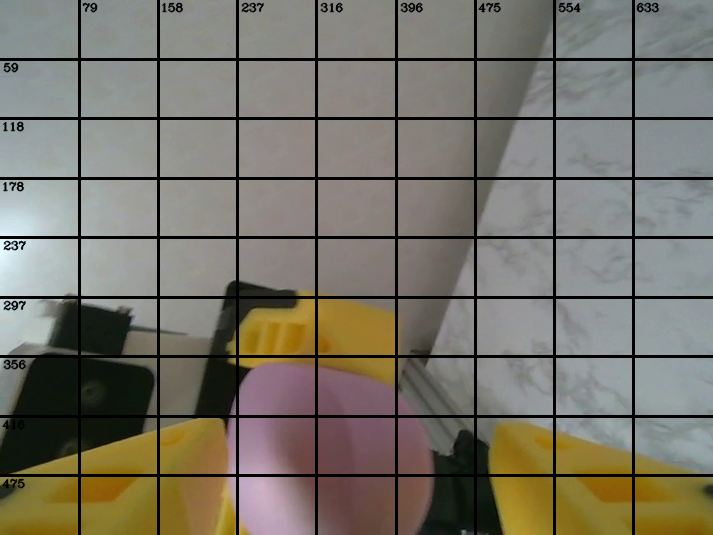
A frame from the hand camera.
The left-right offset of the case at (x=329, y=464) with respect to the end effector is 0.6 centimetres to the left.
